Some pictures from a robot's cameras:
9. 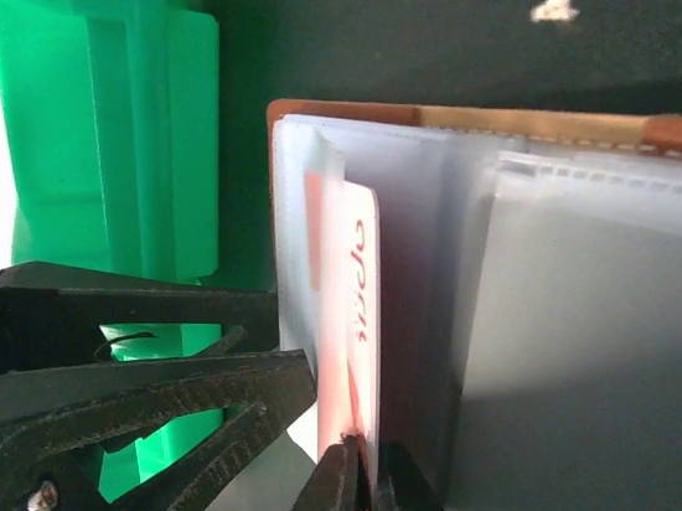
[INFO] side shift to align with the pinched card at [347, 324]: 0.4 centimetres to the left.
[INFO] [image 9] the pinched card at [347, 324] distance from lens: 9.2 centimetres.
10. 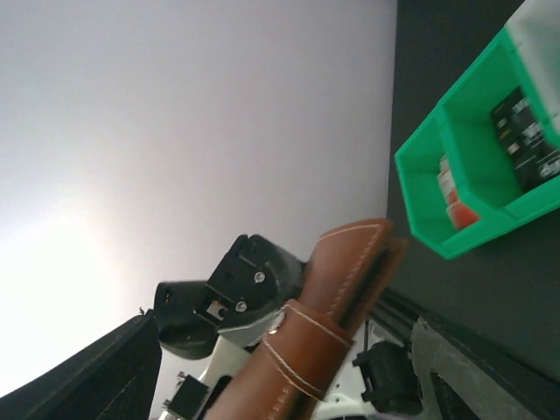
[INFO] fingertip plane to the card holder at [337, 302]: 2.4 centimetres.
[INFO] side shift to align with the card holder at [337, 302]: 1.8 centimetres to the right.
